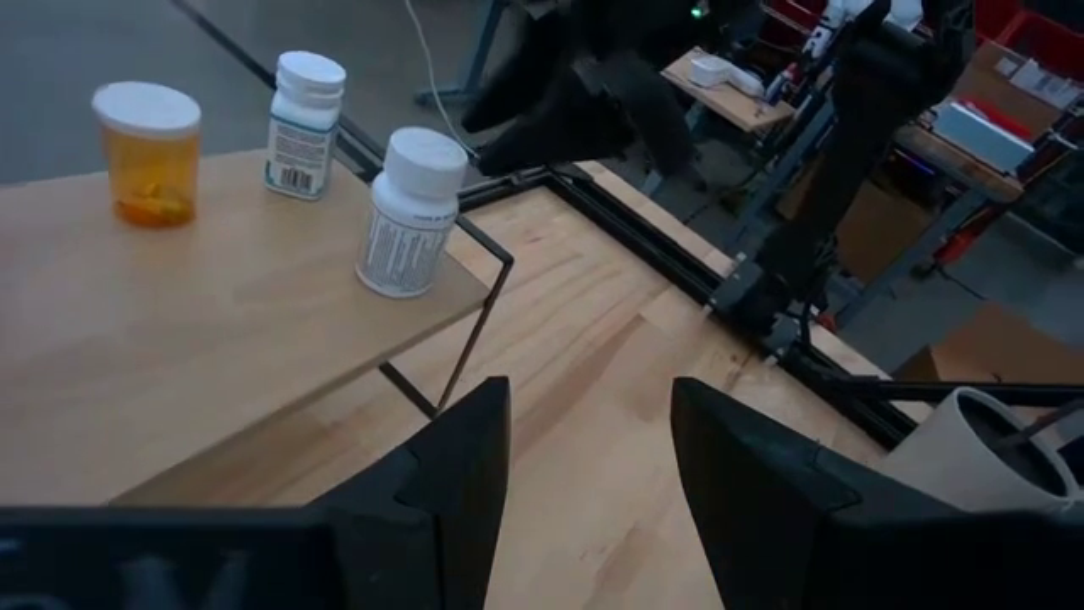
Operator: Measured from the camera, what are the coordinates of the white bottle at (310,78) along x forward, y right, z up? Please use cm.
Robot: [32.5, -14.0, 13.8]
